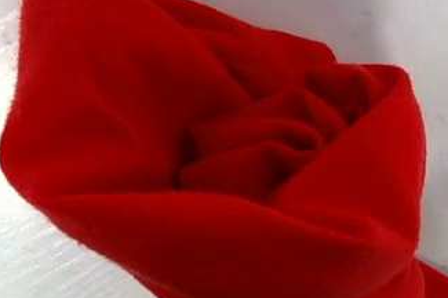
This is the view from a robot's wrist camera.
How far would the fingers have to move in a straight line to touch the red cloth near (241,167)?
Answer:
Estimated at 44 millimeters.
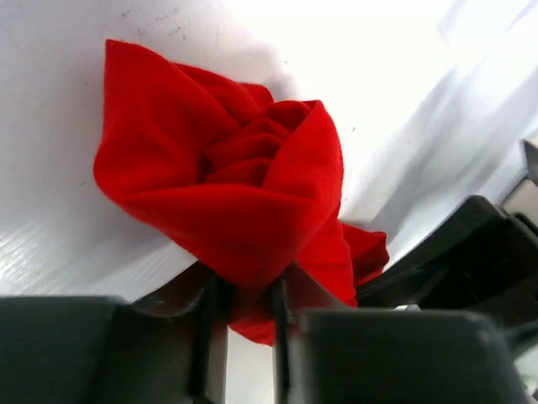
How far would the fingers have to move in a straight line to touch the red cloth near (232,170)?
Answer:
Estimated at 49 millimeters.
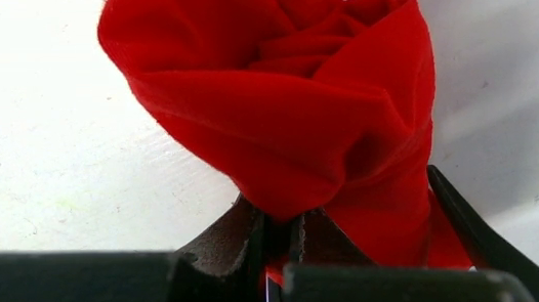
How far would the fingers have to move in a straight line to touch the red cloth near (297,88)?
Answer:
Estimated at 61 millimeters.
